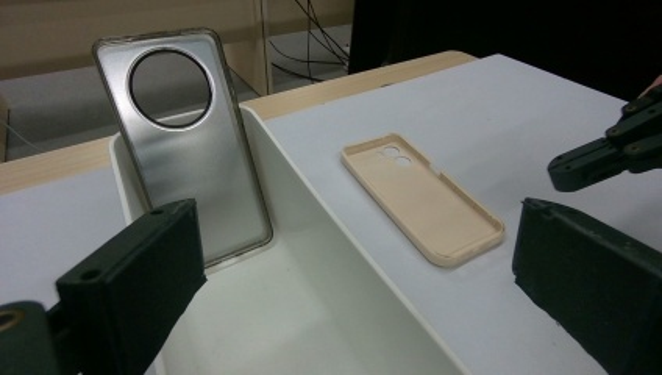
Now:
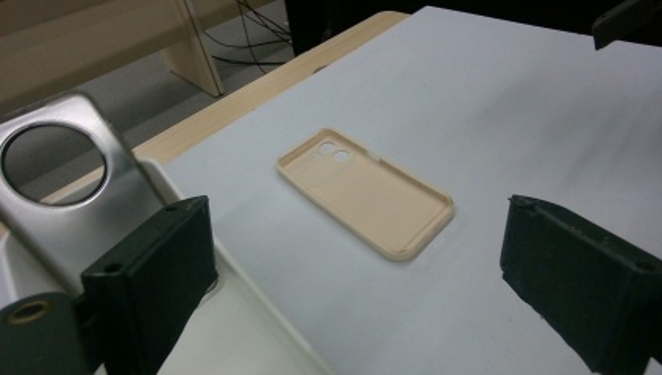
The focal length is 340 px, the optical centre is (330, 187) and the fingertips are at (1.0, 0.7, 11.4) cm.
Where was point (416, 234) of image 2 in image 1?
[463, 246]
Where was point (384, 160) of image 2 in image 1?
[445, 175]
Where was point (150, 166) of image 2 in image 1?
[248, 113]
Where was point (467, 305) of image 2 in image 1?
[504, 321]
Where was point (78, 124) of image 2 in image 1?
[200, 59]
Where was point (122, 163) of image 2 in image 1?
[223, 103]
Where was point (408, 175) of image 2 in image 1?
[465, 194]
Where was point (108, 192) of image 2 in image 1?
[204, 126]
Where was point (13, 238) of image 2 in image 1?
[119, 142]
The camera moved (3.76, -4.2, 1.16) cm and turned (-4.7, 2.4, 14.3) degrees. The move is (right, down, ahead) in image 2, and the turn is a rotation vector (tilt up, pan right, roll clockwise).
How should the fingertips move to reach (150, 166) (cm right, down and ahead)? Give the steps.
Same point in image 1: (248, 113)
Lens distortion: small
Without the rotation = (248, 113) rotated by (4.7, -2.4, -14.3) degrees = (211, 108)
Parallax in x = 211 - 150 = 61 px
Pixels from centre = 211 - 330 = -119 px
Depth = (focal length * move right - pixels from centre * move ahead) / parallax = (340 * 3.76 - (-119) * 1.16) / 61 = (1278.4 - (-138.04)) / 61 = 1416.44 / 61 = 23.2 cm
Right of the camera = (x - centre x) * depth / focal length = (150 - 330) * 23.2 / 340 = -12.3 cm
Down from the camera = (y - centre y) * depth / focal length = (166 - 187) * 23.2 / 340 = -1.4 cm
From the fingertips = (right, down, depth) - fingertips = (-12.3, -1.4, 23.2) - (1.0, 0.7, 11.4) = (-13.3, -2.1, 11.8) cm
If I closed now, would that point be between the fingertips? no
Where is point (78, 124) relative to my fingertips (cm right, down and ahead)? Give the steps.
Same point in image 1: (200, 59)
Lens distortion: small
Without the rotation = (200, 59) rotated by (4.7, -2.4, -14.3) degrees = (146, 64)
Parallax in x = 146 - 78 = 68 px
Pixels from centre = 146 - 330 = -184 px
Depth = (focal length * move right - pixels from centre * move ahead) / parallax = (340 * 3.76 - (-184) * 1.16) / 68 = (1278.4 - (-213.44)) / 68 = 1491.84 / 68 = 21.9 cm
Right of the camera ≈ -16.4 cm
Down from the camera ≈ -4.1 cm
From the fingertips = (right, down, depth) - fingertips = (-16.4, -4.1, 21.9) - (1.0, 0.7, 11.4) = (-17.4, -4.8, 10.5) cm
If I closed now, would that point be between the fingertips? no
